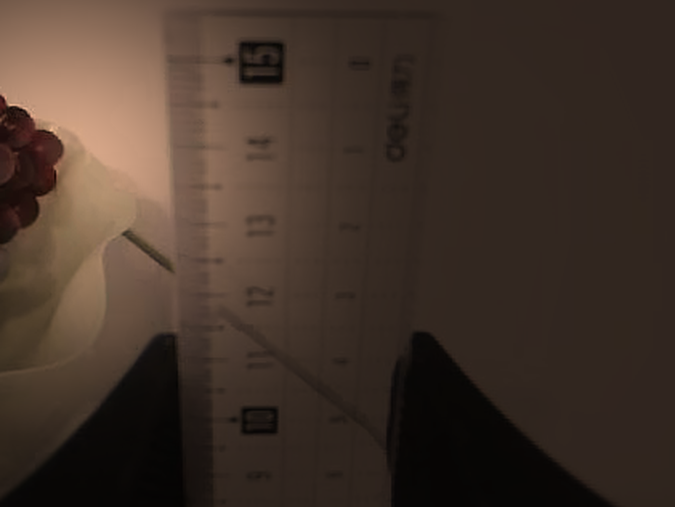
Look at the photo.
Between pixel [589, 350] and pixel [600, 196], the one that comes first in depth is pixel [589, 350].
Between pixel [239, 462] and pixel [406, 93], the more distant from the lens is pixel [239, 462].
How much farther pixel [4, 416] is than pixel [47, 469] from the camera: 23.7 centimeters.
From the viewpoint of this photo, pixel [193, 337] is 10.1 centimeters away.
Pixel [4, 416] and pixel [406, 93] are 28.4 centimeters apart.
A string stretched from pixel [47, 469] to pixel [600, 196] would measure 40.0 centimeters.
